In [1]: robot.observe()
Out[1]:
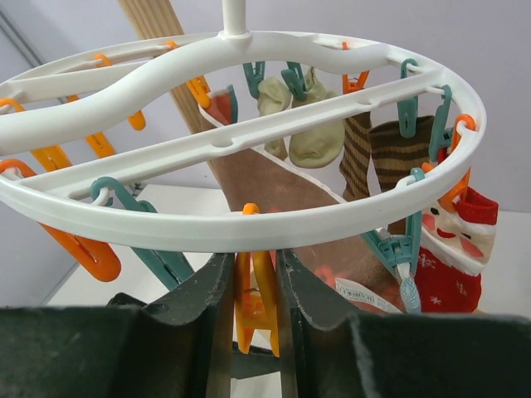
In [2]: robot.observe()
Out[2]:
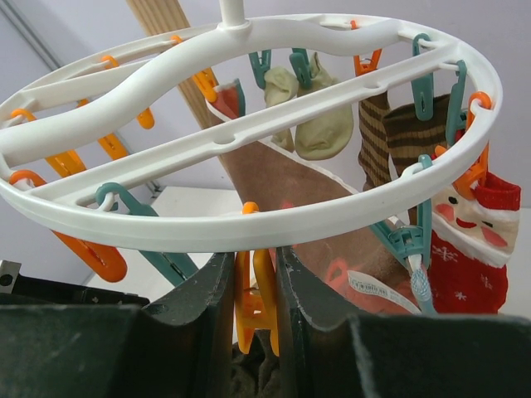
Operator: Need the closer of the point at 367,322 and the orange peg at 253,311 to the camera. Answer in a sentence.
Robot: The point at 367,322 is closer to the camera.
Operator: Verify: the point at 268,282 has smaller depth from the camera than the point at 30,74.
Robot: Yes
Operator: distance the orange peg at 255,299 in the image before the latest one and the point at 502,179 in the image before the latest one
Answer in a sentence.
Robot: I'd say 0.594 m.
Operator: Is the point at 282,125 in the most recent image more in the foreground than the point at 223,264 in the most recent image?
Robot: No
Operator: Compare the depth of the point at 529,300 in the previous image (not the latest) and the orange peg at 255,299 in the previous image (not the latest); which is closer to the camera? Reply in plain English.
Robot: Going with the orange peg at 255,299 in the previous image (not the latest).
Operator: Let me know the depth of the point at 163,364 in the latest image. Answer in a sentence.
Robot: Its depth is about 0.041 m.
